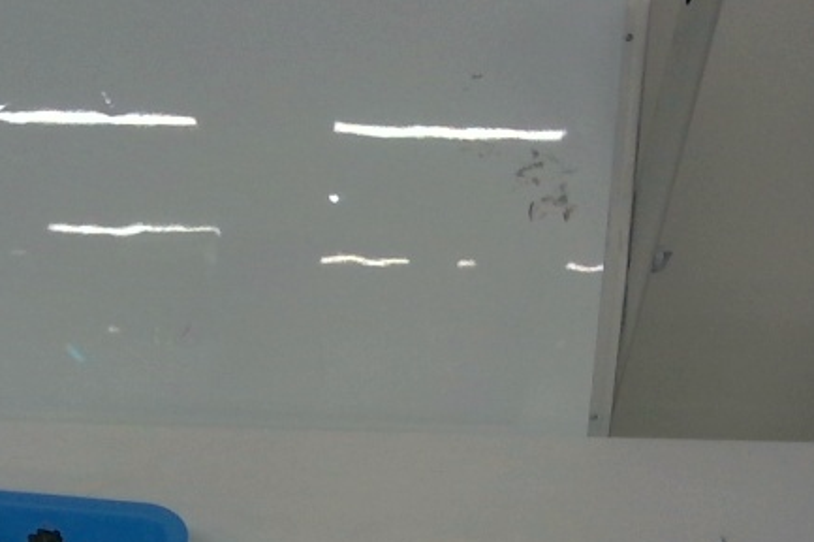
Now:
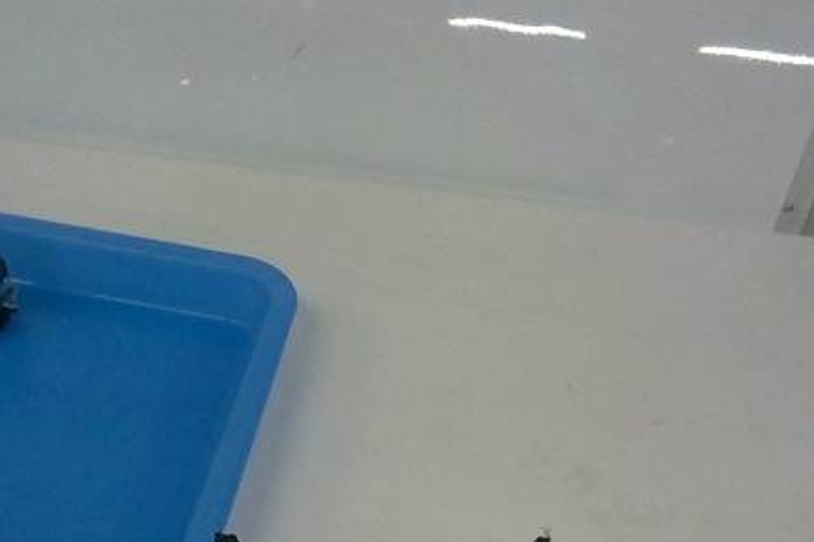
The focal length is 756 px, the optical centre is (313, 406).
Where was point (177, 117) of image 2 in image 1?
[89, 388]
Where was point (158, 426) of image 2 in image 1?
out of view
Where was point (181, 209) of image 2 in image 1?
[93, 465]
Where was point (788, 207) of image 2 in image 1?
[593, 416]
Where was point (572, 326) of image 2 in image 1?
[424, 532]
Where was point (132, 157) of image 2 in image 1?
[51, 424]
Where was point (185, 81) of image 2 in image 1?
[94, 360]
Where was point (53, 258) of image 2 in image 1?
out of view
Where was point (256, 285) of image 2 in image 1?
[153, 525]
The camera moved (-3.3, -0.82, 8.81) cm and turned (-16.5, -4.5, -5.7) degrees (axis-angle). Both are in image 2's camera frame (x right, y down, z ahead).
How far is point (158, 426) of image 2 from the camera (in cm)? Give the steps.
Match in image 1: out of view, so can't triangulate
Depth by eye ≈ 35.8 cm
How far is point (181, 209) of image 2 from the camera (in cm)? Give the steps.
Match in image 1: (93, 465)
Lens distortion: small
Corrected for the turn = (93, 465) rotated by (16.5, 4.5, 5.7) degrees = (158, 226)
Shift in x = 158 − 181 = -23 px
Pixels from centre = 158 − 313 = -155 px
Depth = (focal length × move right − pixels from centre × move ahead) / shift = (756 × (-3.3) − (-155) × 8.81) / (-23) = (-2494.8 − (-1365.55)) / (-23) = -1129.25 / (-23) = 49.1 cm
